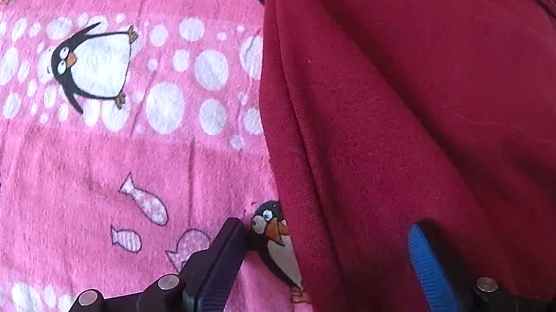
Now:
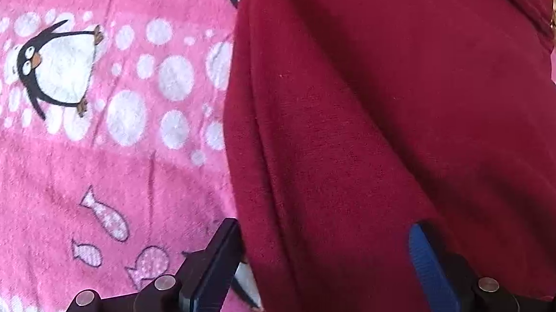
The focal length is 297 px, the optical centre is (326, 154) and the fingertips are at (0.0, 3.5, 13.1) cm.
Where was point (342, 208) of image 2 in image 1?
[376, 181]
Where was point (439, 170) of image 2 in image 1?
[468, 147]
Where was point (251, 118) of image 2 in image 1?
[285, 103]
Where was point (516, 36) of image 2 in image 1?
[530, 21]
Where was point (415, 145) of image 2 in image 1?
[443, 123]
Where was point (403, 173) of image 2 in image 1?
[434, 148]
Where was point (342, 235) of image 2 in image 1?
[377, 208]
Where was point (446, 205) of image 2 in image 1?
[476, 183]
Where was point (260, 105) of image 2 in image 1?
[292, 90]
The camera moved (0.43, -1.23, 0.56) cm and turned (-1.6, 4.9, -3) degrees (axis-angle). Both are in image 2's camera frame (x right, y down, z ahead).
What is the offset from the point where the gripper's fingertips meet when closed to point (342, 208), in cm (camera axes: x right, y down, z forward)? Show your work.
Same point in image 1: (376, 181)
Lens distortion: small
Corrected for the turn = (376, 181) rotated by (1.6, -4.9, 3) degrees = (349, 174)
Parallax in y = 174 - 208 = -34 px
Pixels from centre = 174 - 154 = 20 px
Depth = (focal length · move down - pixels from centre · move ahead) / parallax = (297 · (-1.23) - 20 · 0.56) / (-34) = (-365.31 - 11.2) / (-34) = -376.51 / (-34) = 11.1 cm
Right of the camera = (x - centre x) · depth / focal length = (342 - 326) · 11.1 / 297 = 0.6 cm
Down from the camera = (y - centre y) · depth / focal length = (208 - 154) · 11.1 / 297 = 2.0 cm
From the fingertips = (right, down, depth) - fingertips = (0.6, 2.0, 11.1) - (0.0, 3.5, 13.1) = (0.6, -1.5, -2.0) cm
Between the fingers? no
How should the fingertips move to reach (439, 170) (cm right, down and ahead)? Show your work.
Same point in image 1: (468, 147)
Lens distortion: significant, but it mostly cancels in the depth
Corrected for the turn = (468, 147) rotated by (1.6, -4.9, 3) degrees = (438, 146)
Parallax in y = 146 - 170 = -24 px
Pixels from centre = 146 - 154 = -8 px
Depth = (focal length · move down - pixels from centre · move ahead) / parallax = (297 · (-1.23) - (-8) · 0.56) / (-24) = (-365.31 - (-4.48)) / (-24) = -360.83 / (-24) = 15.0 cm
Right of the camera ≈ 6.0 cm
Down from the camera ≈ 0.8 cm
From the fingertips = (right, down, depth) - fingertips = (6.0, 0.8, 15.0) - (0.0, 3.5, 13.1) = (6.0, -2.7, 1.9) cm
Between the fingers? no
